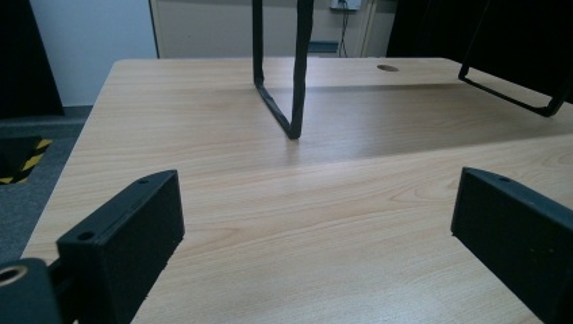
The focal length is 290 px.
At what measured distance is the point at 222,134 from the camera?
31.3 cm

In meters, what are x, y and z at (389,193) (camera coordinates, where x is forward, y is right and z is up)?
(0.251, 0.088, -0.027)

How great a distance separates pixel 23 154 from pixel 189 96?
55.68 inches

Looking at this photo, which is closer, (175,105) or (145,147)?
(145,147)

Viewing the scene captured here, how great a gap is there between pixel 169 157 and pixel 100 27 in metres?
1.451

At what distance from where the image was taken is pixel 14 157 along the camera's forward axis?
1.298 meters

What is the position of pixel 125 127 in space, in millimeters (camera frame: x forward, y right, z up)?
(308, -170, 37)

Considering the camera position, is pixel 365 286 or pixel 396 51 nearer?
pixel 365 286

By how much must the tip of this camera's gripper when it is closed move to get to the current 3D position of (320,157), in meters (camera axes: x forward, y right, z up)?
(0.177, 0.024, 0.012)

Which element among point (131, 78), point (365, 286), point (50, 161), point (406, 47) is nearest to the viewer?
point (365, 286)

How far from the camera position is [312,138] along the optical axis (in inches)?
12.72

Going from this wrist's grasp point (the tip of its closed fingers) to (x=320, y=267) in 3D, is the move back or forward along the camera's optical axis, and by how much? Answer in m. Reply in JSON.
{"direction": "forward", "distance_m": 0.067}

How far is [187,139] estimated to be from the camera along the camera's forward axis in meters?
0.298

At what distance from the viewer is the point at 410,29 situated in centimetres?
162.0

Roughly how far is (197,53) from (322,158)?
4.910ft

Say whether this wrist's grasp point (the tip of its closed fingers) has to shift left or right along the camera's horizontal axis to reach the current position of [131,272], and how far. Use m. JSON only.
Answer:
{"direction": "left", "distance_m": 0.045}

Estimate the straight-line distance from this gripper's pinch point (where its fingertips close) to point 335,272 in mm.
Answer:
91

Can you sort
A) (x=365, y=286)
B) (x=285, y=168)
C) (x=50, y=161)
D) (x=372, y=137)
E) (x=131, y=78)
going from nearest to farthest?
(x=365, y=286) < (x=285, y=168) < (x=372, y=137) < (x=131, y=78) < (x=50, y=161)

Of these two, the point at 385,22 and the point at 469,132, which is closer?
the point at 469,132

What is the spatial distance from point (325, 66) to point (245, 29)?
3.811 ft

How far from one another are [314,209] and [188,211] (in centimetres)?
9.3

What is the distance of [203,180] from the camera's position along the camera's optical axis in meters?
0.244

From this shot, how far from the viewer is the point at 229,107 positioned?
37.4 cm

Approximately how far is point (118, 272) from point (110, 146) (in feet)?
0.827

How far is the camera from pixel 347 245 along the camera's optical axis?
0.199 meters

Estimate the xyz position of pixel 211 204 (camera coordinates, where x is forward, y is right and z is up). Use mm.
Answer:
(220, -56, -32)

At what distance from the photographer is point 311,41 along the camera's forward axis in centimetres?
176.2
